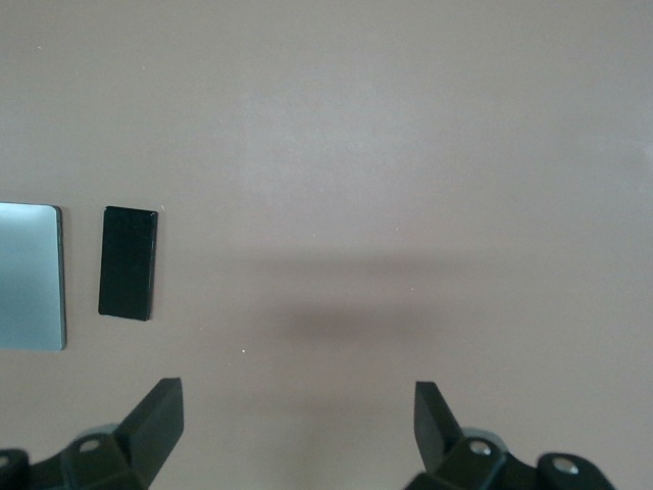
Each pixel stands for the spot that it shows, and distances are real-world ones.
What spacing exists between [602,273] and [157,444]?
0.610 meters

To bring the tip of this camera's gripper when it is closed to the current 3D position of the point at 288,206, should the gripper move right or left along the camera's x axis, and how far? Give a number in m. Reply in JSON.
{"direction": "left", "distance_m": 0.045}

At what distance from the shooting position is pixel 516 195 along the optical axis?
537mm

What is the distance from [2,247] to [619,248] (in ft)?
2.835

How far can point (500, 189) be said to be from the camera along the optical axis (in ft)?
1.758

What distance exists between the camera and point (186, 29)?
1.683 ft

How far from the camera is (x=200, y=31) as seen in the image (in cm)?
51.3

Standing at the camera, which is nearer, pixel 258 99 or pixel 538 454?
pixel 258 99

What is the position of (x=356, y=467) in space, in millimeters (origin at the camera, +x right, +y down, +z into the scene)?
(42, 335, 596)

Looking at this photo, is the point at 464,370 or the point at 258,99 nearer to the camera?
the point at 258,99

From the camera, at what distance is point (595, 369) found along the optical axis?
569mm

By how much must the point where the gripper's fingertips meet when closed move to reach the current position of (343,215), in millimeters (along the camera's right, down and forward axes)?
(30, -102, 381)

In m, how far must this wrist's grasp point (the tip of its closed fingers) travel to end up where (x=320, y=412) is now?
0.461

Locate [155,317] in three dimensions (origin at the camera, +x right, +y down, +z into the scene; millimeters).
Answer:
(-251, 103, 570)

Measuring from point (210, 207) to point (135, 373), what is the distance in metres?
0.274

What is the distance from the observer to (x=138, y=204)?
1.796ft

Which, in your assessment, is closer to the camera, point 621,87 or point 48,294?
point 621,87

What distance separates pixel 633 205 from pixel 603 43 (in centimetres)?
21.8

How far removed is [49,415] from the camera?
1.945 ft

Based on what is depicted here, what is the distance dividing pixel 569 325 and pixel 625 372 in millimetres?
112

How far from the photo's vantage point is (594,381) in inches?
22.49

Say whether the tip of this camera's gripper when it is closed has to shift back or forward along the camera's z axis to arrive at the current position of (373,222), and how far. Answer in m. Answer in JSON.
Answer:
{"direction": "forward", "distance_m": 0.381}

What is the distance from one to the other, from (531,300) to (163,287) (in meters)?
0.523

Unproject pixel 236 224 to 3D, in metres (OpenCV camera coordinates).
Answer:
(-0.129, -0.031, 0.549)

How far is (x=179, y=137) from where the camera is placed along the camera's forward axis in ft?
1.750
